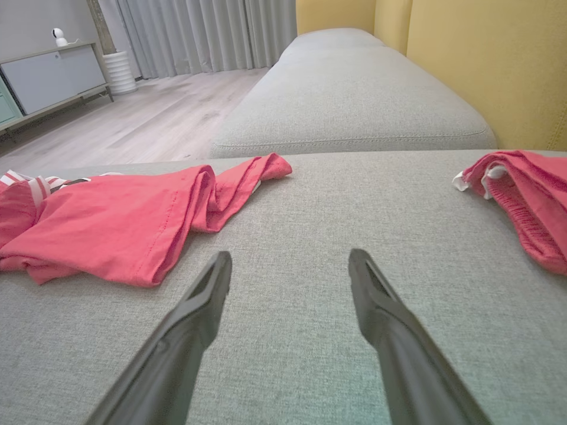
Between pixel (108, 260) and pixel (160, 20), the nearer to the camera turns out to be pixel (108, 260).
Looking through the camera, pixel (131, 131) is about 1.874 m away.
Pixel (230, 350) has a depth from the camera of 0.154 m.
From the viewpoint of this photo, pixel (421, 252) is 0.200 m away.
Checking pixel (230, 314) against pixel (118, 90), the farther from the camera turns out to be pixel (118, 90).
A string stretched from pixel (421, 252) to pixel (131, 131) would measure 2.052 m.
